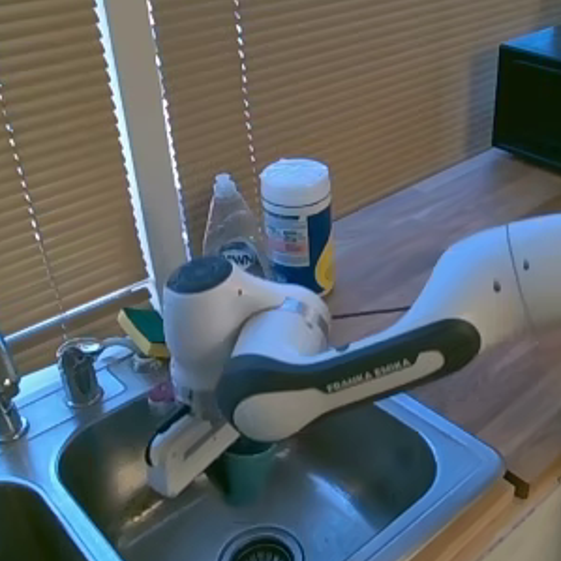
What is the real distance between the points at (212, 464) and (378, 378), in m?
0.323
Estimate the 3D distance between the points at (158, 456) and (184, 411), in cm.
5.5
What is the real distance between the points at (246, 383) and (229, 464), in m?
0.287
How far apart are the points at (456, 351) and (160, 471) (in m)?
0.370
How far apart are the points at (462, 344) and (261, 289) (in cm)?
22.6
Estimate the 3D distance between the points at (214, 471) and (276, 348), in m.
0.284
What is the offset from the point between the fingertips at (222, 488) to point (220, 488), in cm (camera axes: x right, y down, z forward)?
0.0, -0.5, -1.5
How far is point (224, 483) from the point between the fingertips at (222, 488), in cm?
2.9
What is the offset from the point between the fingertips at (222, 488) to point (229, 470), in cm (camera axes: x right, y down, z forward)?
1.4, -3.1, -2.3
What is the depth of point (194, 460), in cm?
87.3
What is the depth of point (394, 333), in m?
0.713
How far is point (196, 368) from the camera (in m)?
0.813
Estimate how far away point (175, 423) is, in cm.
83.9
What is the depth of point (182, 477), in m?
0.865
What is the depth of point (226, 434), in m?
0.911
